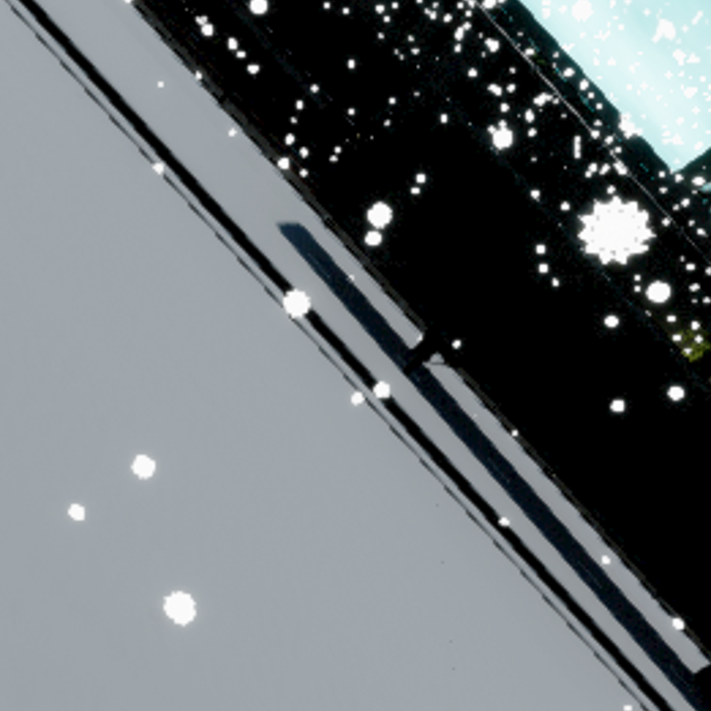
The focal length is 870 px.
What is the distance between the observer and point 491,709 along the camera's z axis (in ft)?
29.0

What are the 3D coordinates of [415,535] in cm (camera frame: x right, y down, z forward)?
(65, 215, 1073)

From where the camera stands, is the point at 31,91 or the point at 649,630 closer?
the point at 31,91

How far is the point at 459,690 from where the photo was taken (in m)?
8.46

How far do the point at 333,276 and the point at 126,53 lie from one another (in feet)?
18.9

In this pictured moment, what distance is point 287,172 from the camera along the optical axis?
22.7 metres

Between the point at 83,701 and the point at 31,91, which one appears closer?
the point at 83,701

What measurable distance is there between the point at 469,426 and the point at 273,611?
11.8 meters

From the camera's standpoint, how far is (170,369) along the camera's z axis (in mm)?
7913

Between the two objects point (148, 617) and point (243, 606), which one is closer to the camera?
point (148, 617)

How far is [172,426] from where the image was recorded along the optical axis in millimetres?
7137

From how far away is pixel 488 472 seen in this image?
16055 mm

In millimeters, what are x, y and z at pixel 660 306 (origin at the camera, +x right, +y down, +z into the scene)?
(11701, -1966, 36618)

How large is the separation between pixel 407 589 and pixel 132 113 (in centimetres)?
816

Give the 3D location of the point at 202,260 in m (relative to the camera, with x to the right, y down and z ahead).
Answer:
(-2.06, -1.27, 11.38)

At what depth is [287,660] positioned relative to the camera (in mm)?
6108

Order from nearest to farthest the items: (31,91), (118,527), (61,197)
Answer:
1. (118,527)
2. (61,197)
3. (31,91)

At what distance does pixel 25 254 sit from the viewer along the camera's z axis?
7001 mm

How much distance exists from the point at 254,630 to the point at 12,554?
2.12m

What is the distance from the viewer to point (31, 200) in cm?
790

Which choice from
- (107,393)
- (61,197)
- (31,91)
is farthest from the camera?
(31,91)

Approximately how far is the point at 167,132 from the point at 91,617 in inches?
418

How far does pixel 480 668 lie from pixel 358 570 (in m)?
2.00
